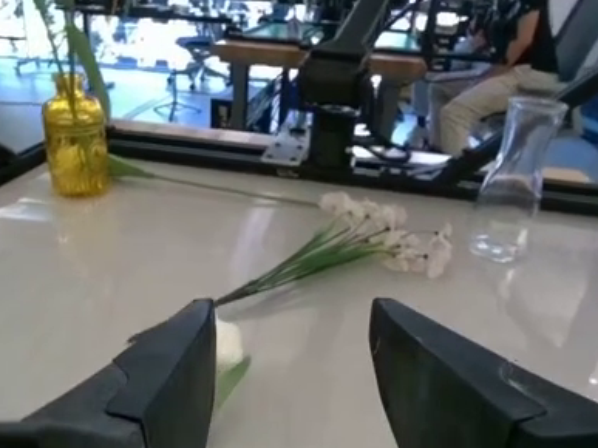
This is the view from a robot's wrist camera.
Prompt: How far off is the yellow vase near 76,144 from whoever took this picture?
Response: 19.8 in

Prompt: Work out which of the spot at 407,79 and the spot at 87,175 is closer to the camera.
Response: the spot at 87,175

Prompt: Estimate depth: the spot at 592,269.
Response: 19.4 in

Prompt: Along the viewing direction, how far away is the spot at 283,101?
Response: 117.7 in

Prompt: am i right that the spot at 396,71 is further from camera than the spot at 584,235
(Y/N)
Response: Y

